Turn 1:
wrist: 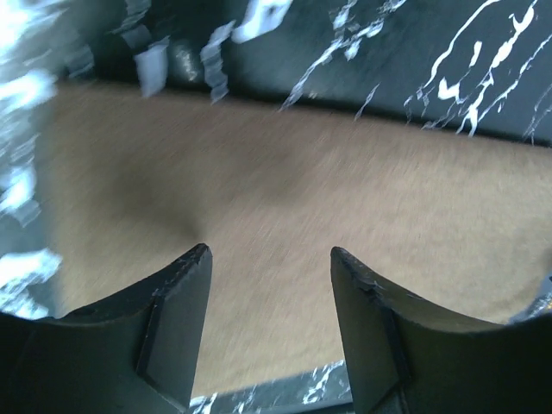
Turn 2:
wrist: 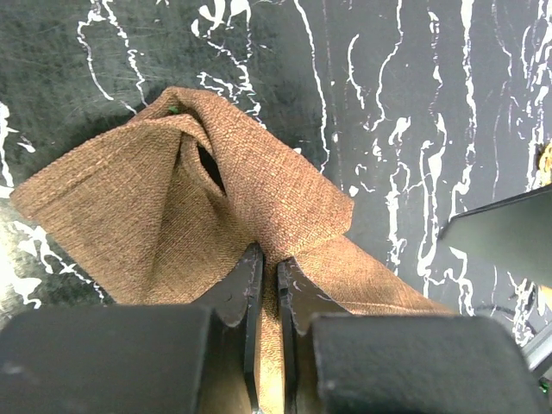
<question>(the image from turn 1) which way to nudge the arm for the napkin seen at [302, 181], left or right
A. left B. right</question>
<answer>B</answer>
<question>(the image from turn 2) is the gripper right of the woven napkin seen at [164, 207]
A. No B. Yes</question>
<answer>B</answer>
